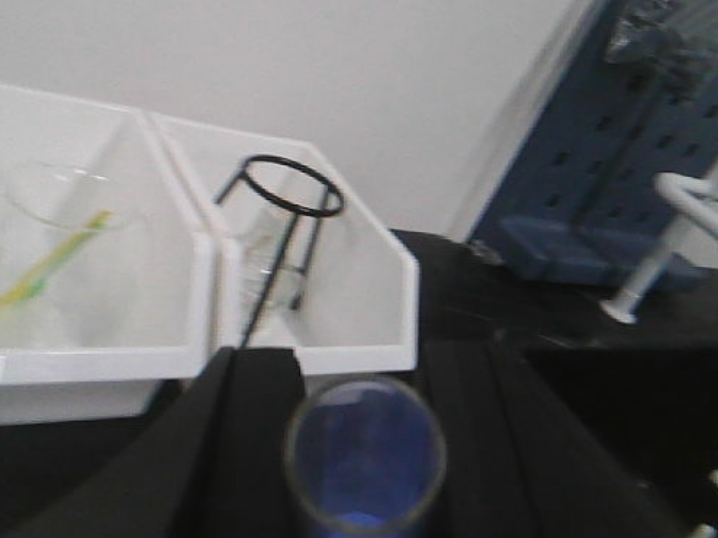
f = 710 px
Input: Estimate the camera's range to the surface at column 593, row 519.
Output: Somewhere near 80 millimeters.
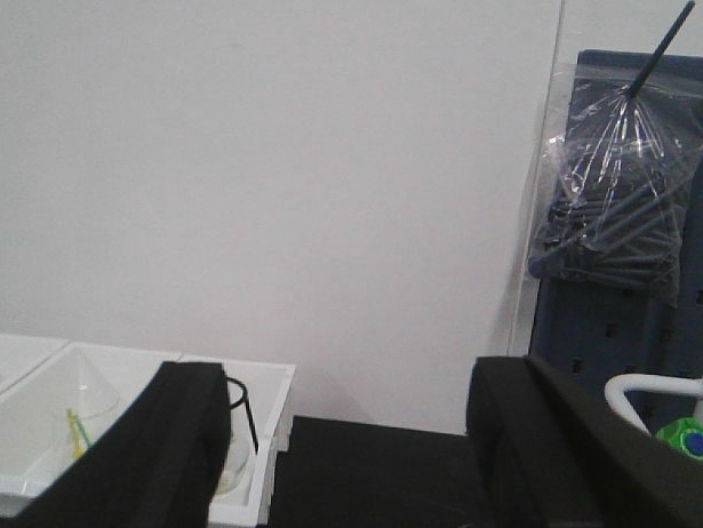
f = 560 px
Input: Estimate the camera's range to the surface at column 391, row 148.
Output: Somewhere near 735 millimeters.
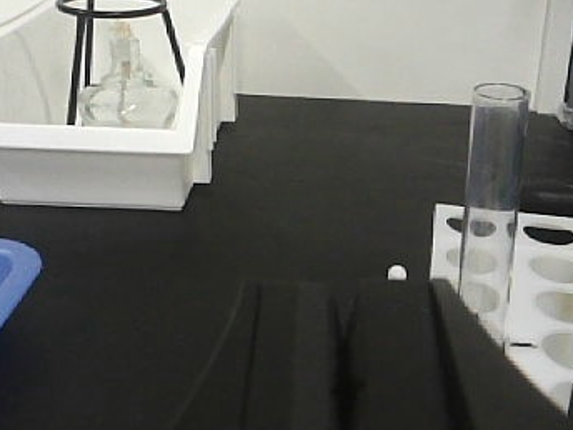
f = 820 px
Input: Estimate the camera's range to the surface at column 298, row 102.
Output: Somewhere near 803 millimeters.
